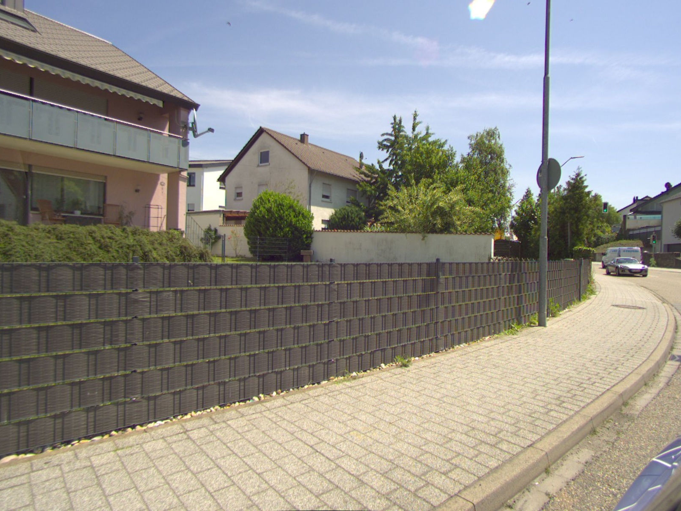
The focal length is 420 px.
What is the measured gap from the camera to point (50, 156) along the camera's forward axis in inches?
560

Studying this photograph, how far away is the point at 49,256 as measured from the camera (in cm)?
1093

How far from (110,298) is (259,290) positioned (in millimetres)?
1270

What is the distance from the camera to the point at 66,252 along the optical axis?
1135 centimetres

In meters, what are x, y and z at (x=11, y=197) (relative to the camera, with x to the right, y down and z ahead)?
(-13.82, -2.36, 17.25)

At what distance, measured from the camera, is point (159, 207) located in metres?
17.5

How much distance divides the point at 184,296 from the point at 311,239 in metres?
19.4

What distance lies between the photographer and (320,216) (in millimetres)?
32491

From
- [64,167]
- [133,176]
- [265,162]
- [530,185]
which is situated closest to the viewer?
[64,167]

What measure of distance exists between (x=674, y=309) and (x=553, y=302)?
168 inches

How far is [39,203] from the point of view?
1381 cm

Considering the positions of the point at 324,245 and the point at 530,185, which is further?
the point at 530,185

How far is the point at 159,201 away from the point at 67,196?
339 cm

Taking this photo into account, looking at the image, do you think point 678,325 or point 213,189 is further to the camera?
point 213,189

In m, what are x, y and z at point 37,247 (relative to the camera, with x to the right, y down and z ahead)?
(-8.11, -0.21, 11.02)

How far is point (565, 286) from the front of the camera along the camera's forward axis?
34.4 ft

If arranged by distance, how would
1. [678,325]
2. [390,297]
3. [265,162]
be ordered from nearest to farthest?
[390,297] → [678,325] → [265,162]

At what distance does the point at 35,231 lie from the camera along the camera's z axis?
37.8 feet

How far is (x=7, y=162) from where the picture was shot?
43.8 feet

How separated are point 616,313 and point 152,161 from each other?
14925 mm

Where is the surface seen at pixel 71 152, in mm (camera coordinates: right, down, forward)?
(-8944, -3302, 13695)

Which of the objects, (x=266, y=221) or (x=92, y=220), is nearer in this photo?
(x=92, y=220)

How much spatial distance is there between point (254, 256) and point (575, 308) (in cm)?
1606
